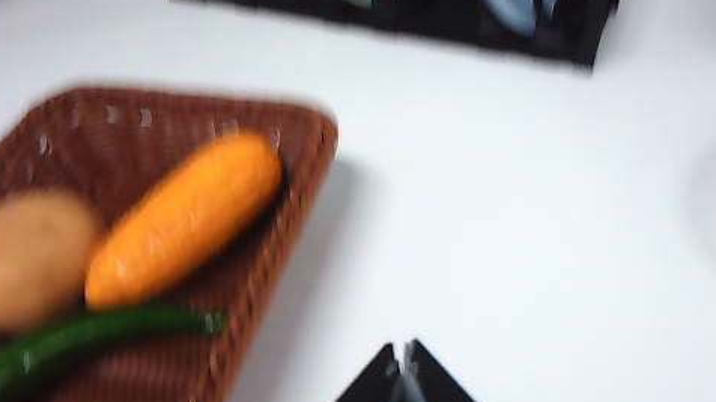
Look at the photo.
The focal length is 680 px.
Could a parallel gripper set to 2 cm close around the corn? No.
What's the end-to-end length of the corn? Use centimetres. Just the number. 13.0
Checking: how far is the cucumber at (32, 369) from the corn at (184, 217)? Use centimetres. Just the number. 9.6
